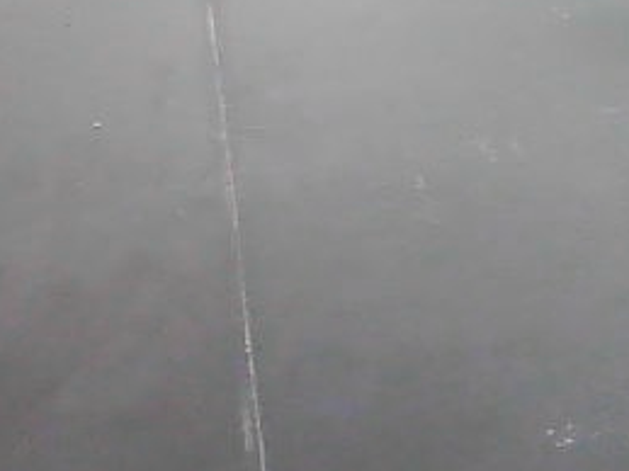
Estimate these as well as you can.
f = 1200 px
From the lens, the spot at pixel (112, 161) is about 457 millimeters away.
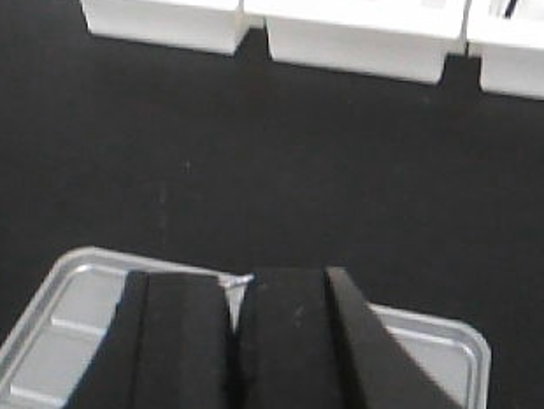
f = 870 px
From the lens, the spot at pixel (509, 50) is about 594 millimeters away.
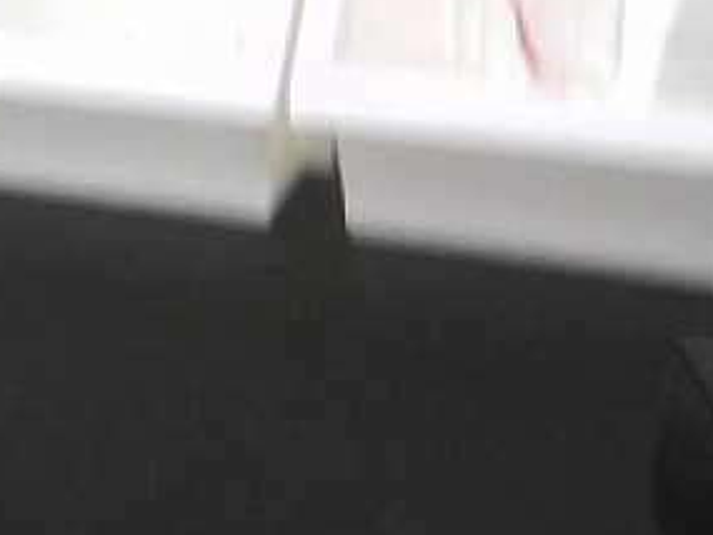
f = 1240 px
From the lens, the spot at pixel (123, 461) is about 355 millimeters away.
